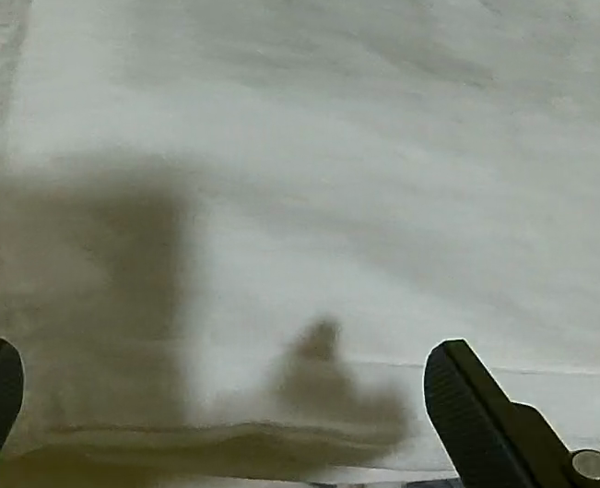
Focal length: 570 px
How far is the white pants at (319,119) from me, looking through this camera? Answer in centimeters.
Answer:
16.0
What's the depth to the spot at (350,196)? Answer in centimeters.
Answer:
17.0
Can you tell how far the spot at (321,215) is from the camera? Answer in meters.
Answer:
0.172
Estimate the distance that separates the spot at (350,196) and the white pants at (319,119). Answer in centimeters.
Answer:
2.6
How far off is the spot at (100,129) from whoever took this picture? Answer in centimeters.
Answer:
15.6
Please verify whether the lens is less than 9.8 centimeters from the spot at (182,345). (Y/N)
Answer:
N
